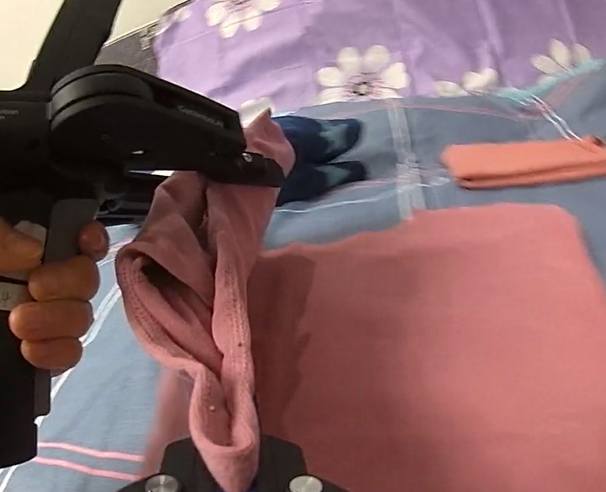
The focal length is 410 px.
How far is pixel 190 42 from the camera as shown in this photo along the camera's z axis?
1087mm

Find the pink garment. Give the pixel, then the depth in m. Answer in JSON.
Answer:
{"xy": [458, 361], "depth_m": 0.198}

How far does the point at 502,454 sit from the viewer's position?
148 millimetres

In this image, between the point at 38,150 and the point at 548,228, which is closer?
the point at 38,150

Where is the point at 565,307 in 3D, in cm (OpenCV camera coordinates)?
(15.7, 2.9, 20.1)

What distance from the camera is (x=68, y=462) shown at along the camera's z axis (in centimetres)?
20.6

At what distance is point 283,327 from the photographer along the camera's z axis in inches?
10.14

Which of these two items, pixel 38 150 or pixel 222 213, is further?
pixel 222 213

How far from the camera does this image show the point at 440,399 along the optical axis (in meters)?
0.181

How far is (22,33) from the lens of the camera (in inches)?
47.07

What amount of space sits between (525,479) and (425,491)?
0.047m

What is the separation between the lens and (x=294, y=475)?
0.084 metres

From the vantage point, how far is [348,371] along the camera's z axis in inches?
8.42

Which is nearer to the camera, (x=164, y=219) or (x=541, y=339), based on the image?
(x=164, y=219)

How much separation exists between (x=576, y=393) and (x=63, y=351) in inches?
9.16

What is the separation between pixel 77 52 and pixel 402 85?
91.2 centimetres

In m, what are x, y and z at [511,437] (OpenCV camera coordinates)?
(0.100, 0.081, 0.154)

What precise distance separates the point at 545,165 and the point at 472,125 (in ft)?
1.104
